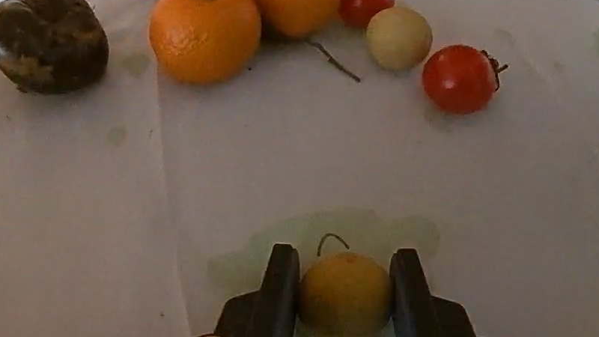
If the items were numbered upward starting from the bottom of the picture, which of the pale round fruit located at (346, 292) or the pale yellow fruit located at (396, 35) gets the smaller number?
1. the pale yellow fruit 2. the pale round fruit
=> 2
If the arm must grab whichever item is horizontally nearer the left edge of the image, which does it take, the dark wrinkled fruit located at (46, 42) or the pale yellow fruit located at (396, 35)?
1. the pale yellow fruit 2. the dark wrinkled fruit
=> 2
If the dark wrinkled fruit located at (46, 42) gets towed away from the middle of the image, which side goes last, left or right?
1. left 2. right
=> 2
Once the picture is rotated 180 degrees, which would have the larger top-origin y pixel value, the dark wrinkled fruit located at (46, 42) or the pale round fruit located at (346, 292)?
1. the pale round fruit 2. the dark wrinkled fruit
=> 2
